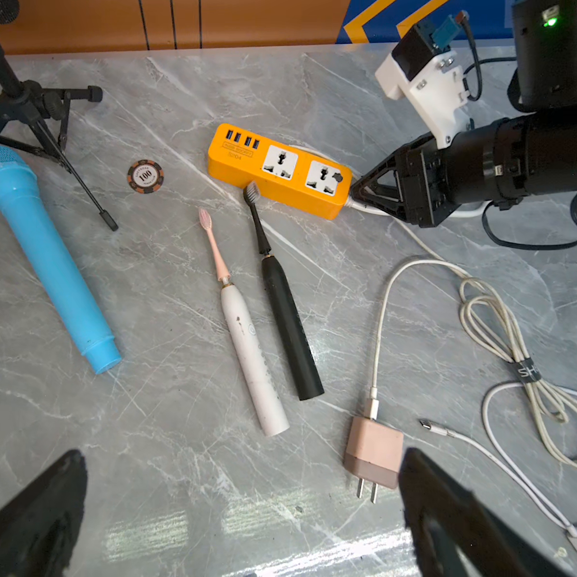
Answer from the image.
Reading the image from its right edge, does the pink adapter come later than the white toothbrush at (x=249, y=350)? No
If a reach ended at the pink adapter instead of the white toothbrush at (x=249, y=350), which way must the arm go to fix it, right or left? Left
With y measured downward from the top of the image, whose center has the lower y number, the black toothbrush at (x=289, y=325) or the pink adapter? The black toothbrush
